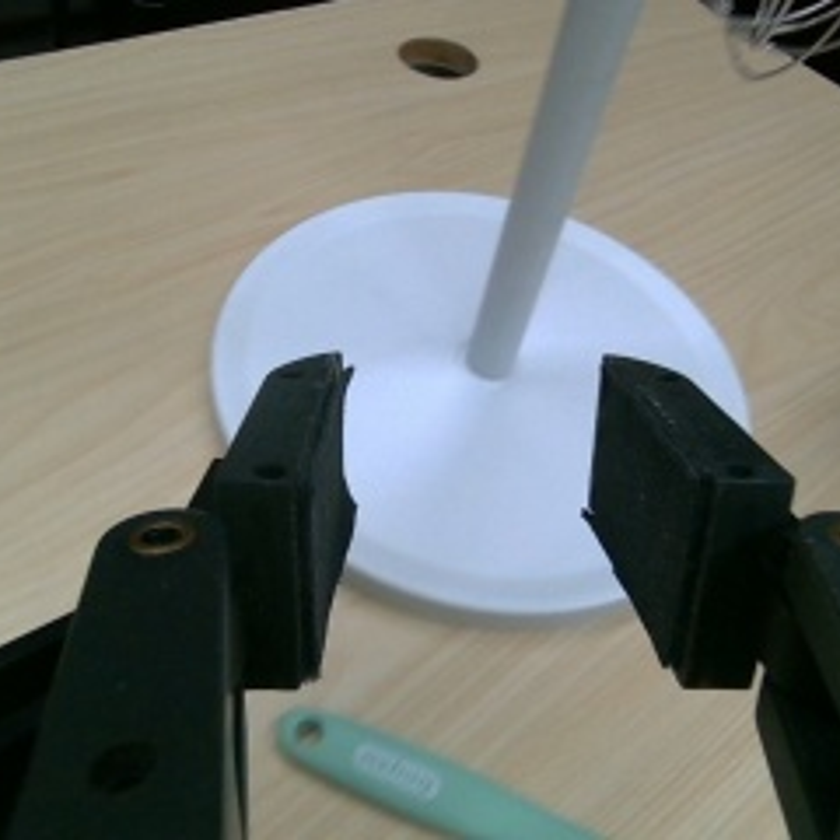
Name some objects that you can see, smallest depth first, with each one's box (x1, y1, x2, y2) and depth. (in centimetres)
green plastic handle utensil: [276, 707, 595, 840]; 20.3 cm
white round base stand: [214, 192, 749, 623]; 26.0 cm

